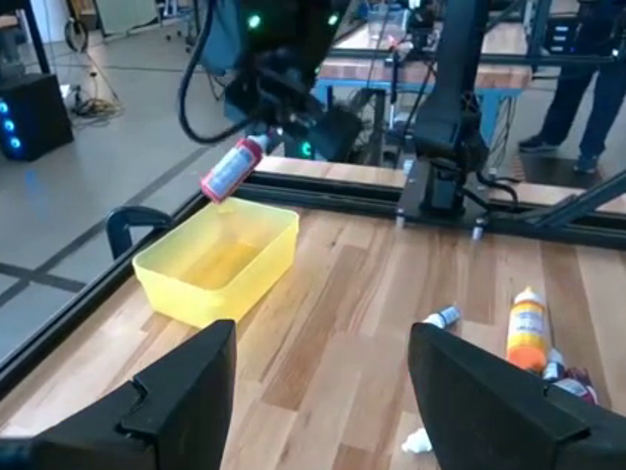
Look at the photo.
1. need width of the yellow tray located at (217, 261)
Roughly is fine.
21 cm
